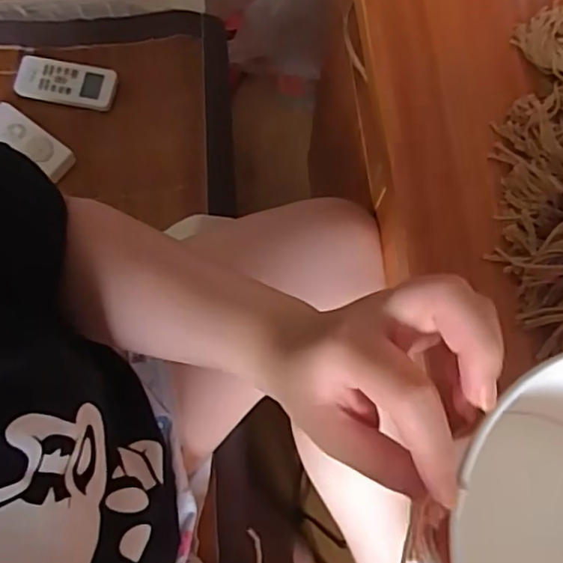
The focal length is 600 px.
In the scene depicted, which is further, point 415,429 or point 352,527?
point 352,527

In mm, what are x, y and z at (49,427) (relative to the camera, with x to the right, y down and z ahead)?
(-120, 75, 305)

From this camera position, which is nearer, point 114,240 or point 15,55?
point 114,240

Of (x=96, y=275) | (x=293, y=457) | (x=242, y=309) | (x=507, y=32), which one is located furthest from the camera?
(x=293, y=457)

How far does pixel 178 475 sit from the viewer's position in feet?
1.848

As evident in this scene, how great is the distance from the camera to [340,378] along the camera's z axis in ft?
0.839

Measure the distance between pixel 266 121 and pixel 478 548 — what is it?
37.61 inches

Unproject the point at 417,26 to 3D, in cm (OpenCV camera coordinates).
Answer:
(10.2, -19.2, 45.8)

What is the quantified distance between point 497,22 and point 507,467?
34.3 centimetres

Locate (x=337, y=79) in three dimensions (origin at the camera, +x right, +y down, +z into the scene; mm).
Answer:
(91, -330, 991)

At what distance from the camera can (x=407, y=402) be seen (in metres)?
0.226

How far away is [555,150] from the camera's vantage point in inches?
16.46

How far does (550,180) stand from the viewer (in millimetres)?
409

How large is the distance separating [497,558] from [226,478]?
18.76 inches

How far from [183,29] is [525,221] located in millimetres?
573

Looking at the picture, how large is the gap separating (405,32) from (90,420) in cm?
35.9

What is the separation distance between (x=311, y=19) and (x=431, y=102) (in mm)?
524

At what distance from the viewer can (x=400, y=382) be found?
0.228 m

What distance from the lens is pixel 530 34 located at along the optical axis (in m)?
0.445

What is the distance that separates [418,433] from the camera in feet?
0.742

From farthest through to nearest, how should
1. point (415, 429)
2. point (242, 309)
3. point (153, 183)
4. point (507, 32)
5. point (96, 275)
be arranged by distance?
point (153, 183) → point (507, 32) → point (96, 275) → point (242, 309) → point (415, 429)

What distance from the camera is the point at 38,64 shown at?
778mm

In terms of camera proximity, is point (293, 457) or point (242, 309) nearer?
point (242, 309)
